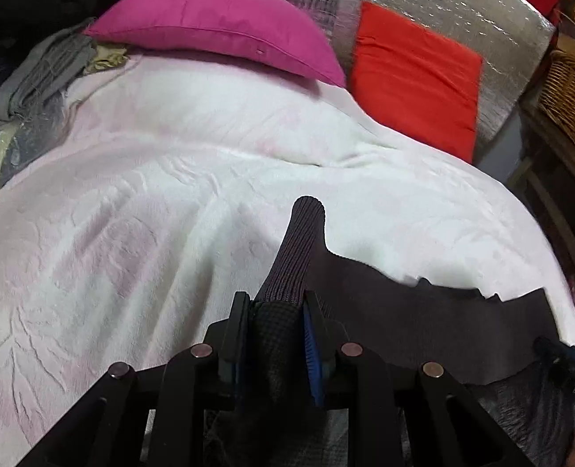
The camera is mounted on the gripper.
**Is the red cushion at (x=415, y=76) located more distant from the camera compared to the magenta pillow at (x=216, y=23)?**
yes

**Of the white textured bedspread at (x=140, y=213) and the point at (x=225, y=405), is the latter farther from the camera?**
no

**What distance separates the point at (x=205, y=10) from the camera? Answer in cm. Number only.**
26.6

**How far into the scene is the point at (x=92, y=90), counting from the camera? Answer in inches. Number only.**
11.8

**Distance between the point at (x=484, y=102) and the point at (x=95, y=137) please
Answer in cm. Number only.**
107.1

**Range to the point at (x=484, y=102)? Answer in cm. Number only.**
66.0

